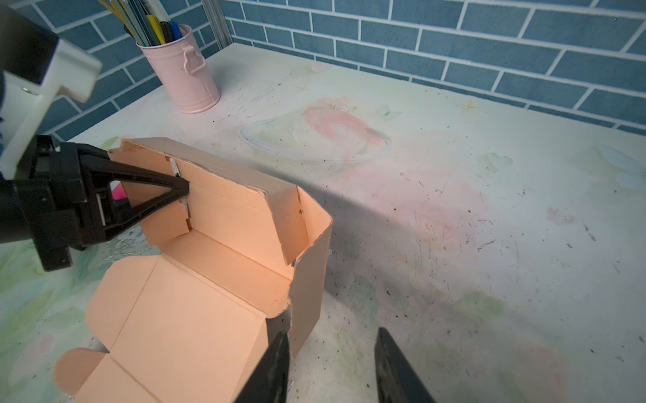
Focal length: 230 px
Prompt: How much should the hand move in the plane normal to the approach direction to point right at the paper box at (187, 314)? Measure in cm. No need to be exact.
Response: left by 13 cm, down by 8 cm

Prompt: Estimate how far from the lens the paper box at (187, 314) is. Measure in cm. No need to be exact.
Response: 20 cm

